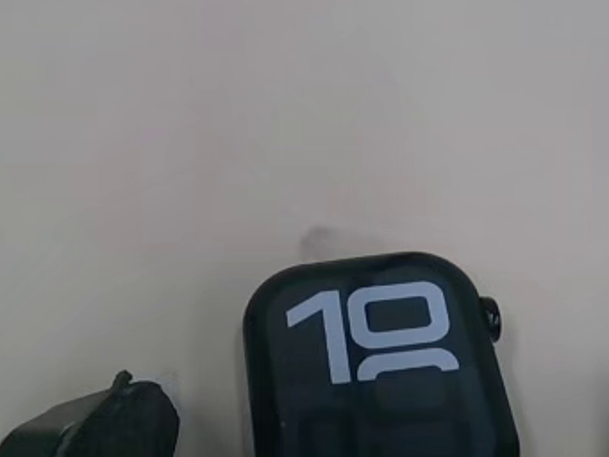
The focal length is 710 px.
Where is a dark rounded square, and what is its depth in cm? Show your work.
Pixel: (384, 431)
Edges: (252, 411), (500, 376)
Span in pixels = sqrt((500 - 252)^2 + (411 - 376)^2) = 250 px
True span: about 3.4 cm
Depth = focal length * true span / span in pixels = 710 * 3.4 / 250 = 9.7 cm
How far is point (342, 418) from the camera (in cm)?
9.5
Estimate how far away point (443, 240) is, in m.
0.12
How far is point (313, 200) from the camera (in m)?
0.12
